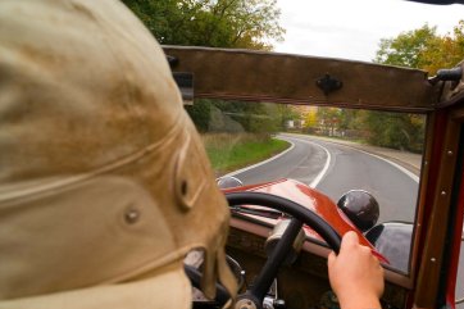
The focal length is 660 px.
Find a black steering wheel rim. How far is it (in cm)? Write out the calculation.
Pixel: (290, 210)
Edge pixels: (227, 192), (340, 236)
Size in pixels = √((340 − 227)² + (236 − 192)²) = 121 px
Actual size ≈ 30.5 cm
Depth = focal length × actual size ÷ size in pixels = 660 × 30.5 ÷ 121 = 166.4 cm
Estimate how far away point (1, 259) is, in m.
1.01
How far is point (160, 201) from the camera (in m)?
1.07
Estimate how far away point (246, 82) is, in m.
1.75
